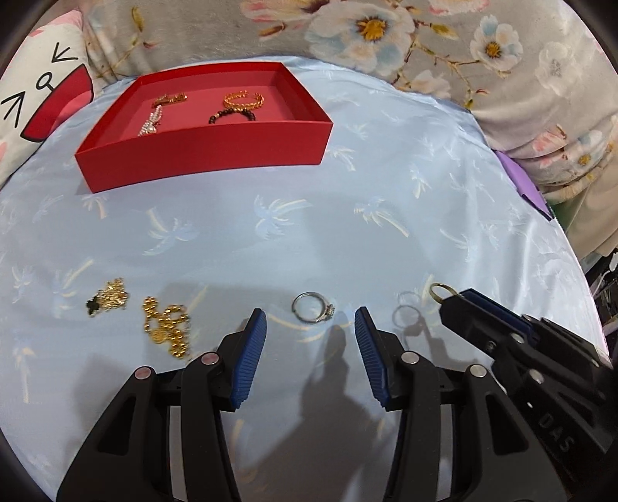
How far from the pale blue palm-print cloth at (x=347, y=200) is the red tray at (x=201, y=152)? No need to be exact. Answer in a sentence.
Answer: Measured in 3D, the distance from the red tray at (x=201, y=152) to the pale blue palm-print cloth at (x=347, y=200) is 5 inches.
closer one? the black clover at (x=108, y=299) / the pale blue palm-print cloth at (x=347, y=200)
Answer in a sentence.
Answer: From the camera's viewpoint, the closer of the black clover at (x=108, y=299) and the pale blue palm-print cloth at (x=347, y=200) is the black clover.
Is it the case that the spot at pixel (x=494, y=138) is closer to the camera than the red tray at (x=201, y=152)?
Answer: No
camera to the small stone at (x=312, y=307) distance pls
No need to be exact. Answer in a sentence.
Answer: In this image, the depth of the small stone at (x=312, y=307) is roughly 6 inches.
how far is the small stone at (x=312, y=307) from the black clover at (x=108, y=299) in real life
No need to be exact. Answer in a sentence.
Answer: A straight line from the black clover at (x=108, y=299) to the small stone at (x=312, y=307) would be 5 inches long.
